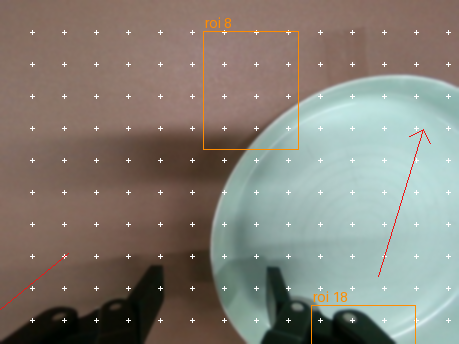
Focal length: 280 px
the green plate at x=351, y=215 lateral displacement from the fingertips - right: 82 millimetres
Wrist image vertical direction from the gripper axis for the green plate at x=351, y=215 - up
